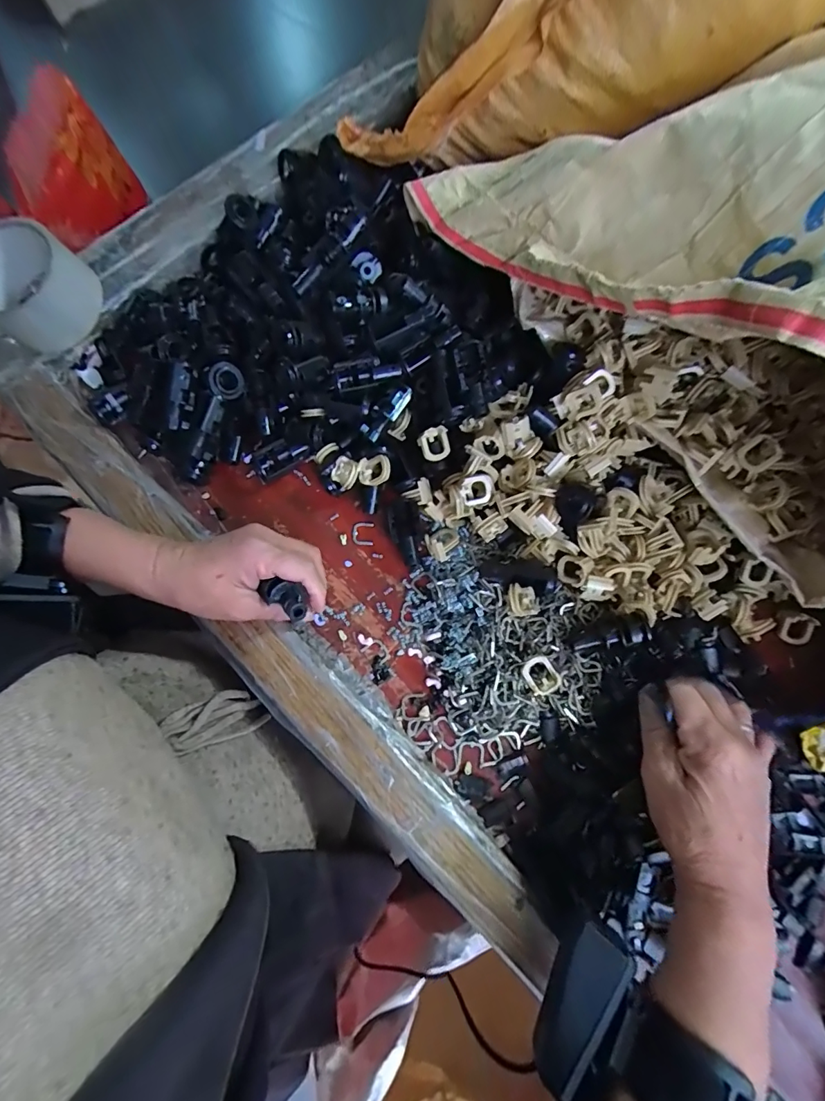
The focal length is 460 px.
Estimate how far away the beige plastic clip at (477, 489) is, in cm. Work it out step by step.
Opposite edges: (477, 473), (478, 509)
Physical size ≈ 2.7 cm
Size in pixels = √((478 - 477)² + (509 - 473)²) = 36 px
Distance from the camera = focal length × physical size / size in pixels = 460 × 2.7 / 36 = 34.5 cm
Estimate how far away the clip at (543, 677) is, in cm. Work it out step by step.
Opposite edges: (528, 659), (553, 693)
Physical size ≈ 3.0 cm
Size in pixels = √((553 - 528)² + (693 - 659)²) = 42 px
Distance from the camera = focal length × physical size / size in pixels = 460 × 3.0 / 42 = 32.9 cm
